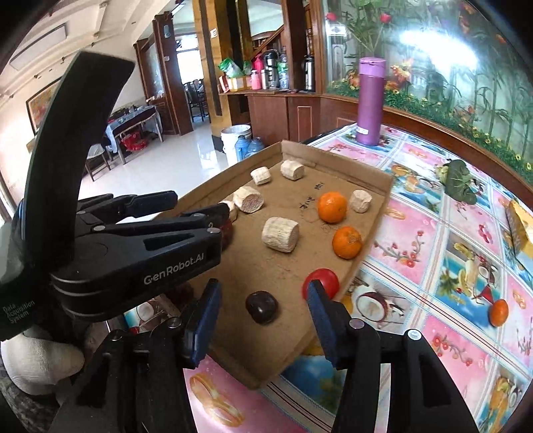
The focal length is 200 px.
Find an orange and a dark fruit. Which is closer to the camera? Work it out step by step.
Orange: at (332, 205), depth ≈ 21.4 cm
Dark fruit: at (262, 305), depth ≈ 15.1 cm
Comparison: 15.1 < 21.4
Closer: dark fruit
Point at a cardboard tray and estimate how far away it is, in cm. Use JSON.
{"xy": [254, 352], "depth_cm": 14.1}
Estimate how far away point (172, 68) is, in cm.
236.9
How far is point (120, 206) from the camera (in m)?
0.131
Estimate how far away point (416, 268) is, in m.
0.177
